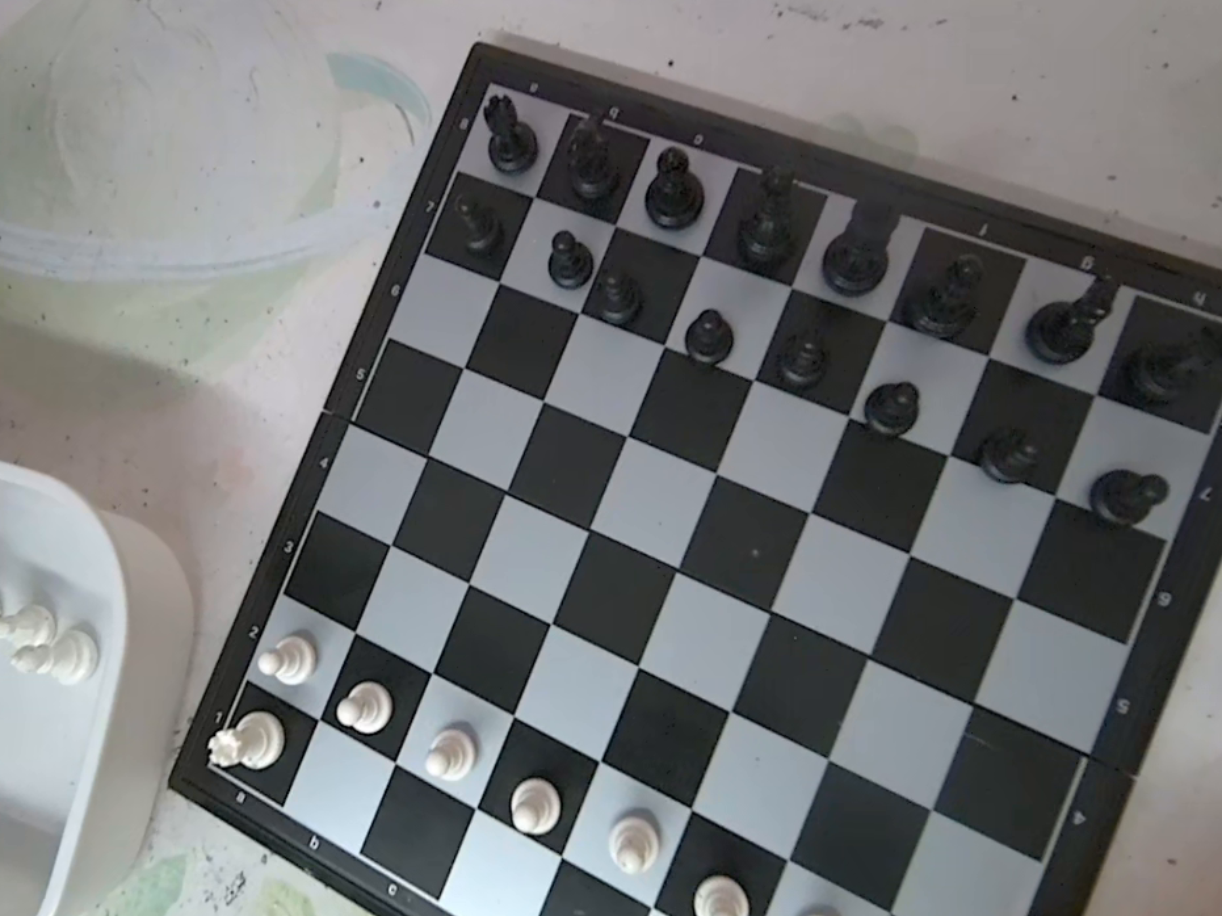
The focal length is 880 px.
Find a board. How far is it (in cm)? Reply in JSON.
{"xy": [722, 597], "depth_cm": 28.9}
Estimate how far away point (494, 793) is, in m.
0.298
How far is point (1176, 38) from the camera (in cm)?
29.4
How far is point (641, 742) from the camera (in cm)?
28.9
